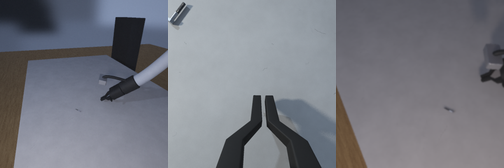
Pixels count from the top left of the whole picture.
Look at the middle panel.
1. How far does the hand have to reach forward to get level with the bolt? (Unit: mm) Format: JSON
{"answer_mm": 77}
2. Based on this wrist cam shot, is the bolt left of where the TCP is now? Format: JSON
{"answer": true}
